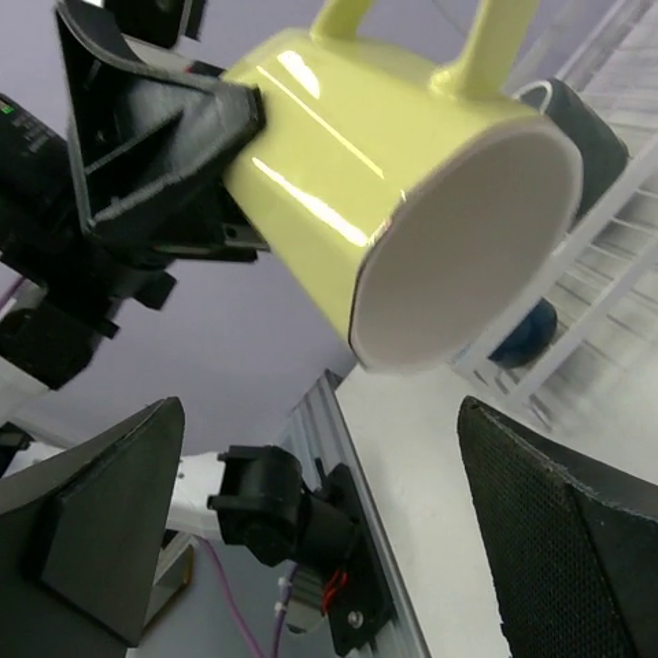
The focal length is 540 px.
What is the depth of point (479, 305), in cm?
16.7
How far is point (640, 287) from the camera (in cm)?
41.3
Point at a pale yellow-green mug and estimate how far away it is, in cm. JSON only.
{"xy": [410, 191], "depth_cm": 11.9}
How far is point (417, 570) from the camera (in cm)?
45.1
